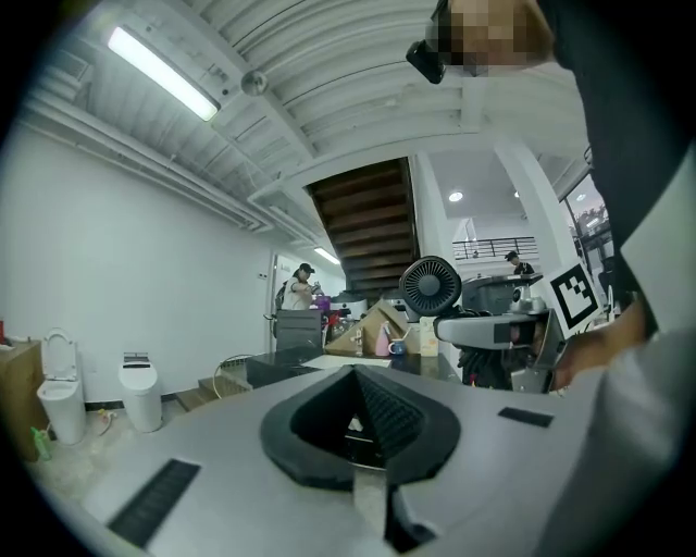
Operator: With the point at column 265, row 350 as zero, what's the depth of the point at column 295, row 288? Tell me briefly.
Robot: Looks like -0.62 meters.
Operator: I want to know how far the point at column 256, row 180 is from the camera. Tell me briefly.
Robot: Estimated at 1.92 meters.
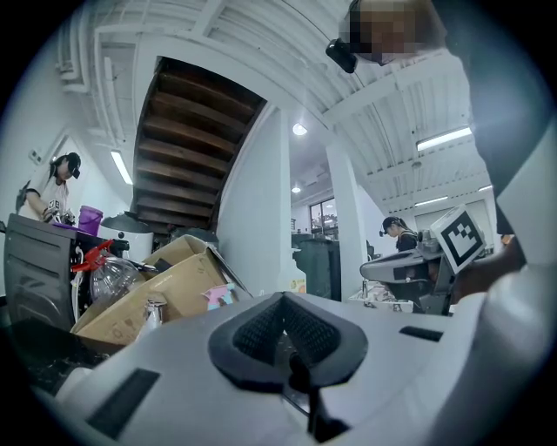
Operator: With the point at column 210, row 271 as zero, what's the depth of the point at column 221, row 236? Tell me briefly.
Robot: Looks like 1.61 meters.
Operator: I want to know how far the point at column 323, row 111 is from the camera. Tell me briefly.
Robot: Estimated at 1.38 meters.
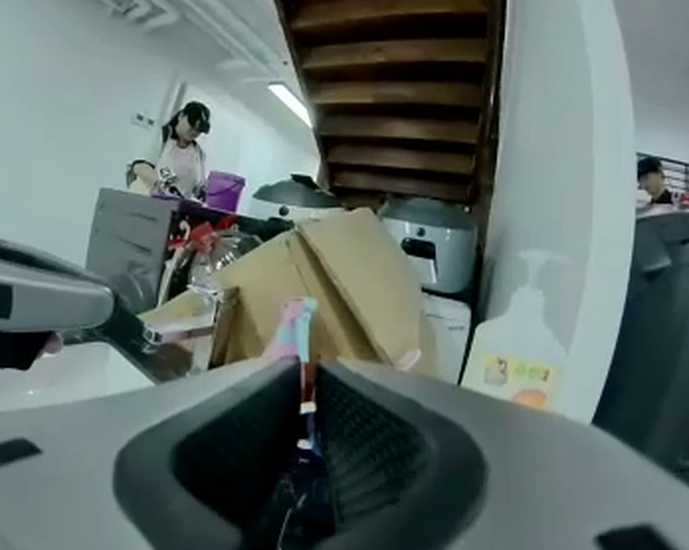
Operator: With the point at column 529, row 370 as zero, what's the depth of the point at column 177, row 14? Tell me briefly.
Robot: Looks like 1.20 meters.
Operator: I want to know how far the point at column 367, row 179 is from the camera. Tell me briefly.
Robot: Estimated at 2.50 meters.
